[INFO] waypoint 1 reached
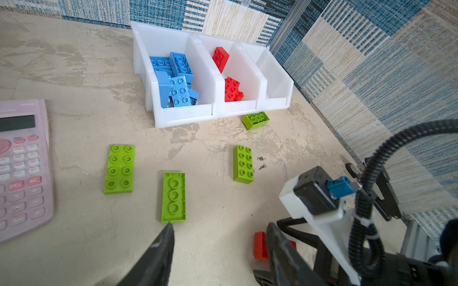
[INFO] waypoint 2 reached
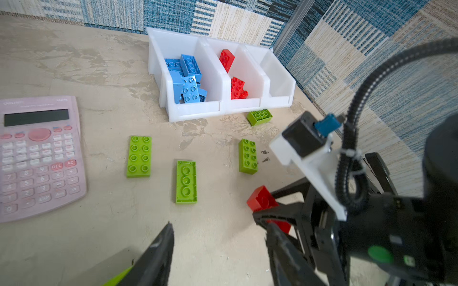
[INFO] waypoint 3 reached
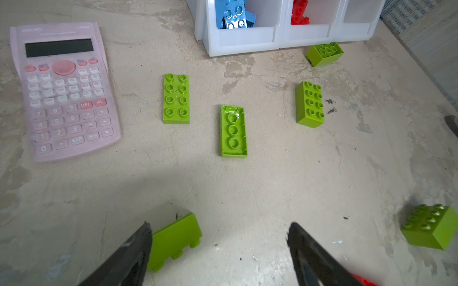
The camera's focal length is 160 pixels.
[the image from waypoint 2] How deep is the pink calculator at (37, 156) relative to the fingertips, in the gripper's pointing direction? 107 mm
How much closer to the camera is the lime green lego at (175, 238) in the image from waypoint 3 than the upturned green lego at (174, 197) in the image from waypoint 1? 99 mm
